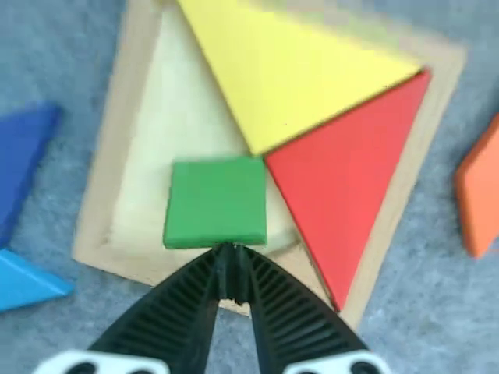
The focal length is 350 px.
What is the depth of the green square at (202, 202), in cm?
12.9
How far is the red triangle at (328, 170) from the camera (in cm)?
13.5
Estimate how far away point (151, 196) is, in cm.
14.5
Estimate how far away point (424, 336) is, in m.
0.155
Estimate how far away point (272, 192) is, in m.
0.140
